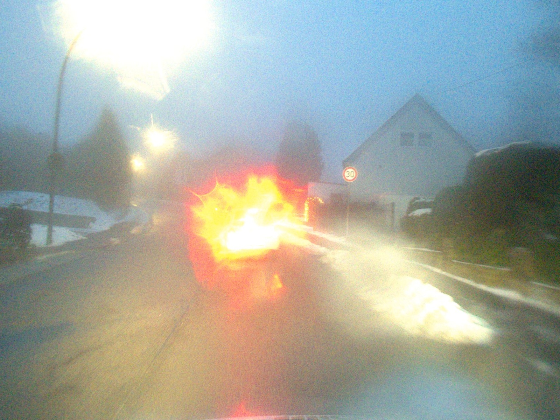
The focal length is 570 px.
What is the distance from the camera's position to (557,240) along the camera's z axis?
26.7ft

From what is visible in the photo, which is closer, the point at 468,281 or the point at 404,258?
the point at 468,281

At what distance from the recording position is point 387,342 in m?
6.44

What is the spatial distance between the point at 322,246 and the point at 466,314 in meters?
12.3

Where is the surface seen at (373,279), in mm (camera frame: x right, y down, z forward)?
(1804, 1266, 10857)

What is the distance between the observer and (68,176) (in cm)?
3546

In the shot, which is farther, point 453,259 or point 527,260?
point 453,259

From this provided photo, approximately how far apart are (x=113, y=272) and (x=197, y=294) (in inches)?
166

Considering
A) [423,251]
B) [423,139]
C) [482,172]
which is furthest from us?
[423,139]

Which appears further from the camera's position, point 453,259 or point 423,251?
point 423,251

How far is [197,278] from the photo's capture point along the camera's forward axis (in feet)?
39.7

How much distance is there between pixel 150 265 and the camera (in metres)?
14.4

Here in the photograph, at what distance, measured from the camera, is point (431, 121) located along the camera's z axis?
38772 millimetres

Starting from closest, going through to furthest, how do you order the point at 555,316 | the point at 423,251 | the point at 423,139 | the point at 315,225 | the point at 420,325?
the point at 420,325 → the point at 555,316 → the point at 423,251 → the point at 315,225 → the point at 423,139

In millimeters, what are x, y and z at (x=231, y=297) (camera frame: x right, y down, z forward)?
(-812, 1393, 9444)

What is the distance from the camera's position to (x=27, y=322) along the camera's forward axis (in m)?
7.41

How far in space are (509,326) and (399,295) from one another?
83.5 inches

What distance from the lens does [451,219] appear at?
1245 centimetres

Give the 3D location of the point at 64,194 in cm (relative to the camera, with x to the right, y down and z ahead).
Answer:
(-1340, -91, 3532)

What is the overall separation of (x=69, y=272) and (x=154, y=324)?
6480mm

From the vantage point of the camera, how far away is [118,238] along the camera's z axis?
72.6ft

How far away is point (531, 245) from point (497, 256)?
1.12 meters

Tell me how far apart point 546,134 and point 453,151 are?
30.0 meters
